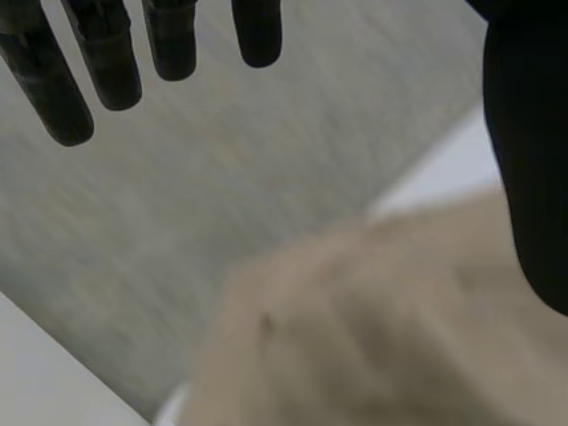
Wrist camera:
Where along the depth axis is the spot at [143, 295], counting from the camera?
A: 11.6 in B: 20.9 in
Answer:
B
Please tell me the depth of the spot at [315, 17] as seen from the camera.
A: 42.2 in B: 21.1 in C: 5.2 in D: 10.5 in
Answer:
B
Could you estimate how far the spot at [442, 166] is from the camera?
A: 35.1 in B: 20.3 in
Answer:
B
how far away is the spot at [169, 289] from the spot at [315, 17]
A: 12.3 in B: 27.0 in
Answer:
A
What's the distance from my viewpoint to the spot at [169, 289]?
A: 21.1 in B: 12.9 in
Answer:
A
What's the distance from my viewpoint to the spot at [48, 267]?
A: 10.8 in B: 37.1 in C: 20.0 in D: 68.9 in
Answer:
C
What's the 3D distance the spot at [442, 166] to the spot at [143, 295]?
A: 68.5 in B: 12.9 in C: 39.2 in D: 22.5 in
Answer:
B
